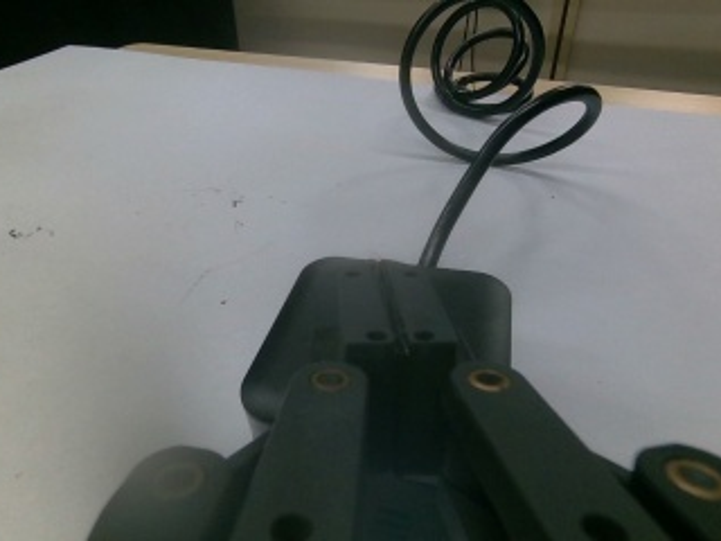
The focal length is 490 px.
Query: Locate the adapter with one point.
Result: column 474, row 303
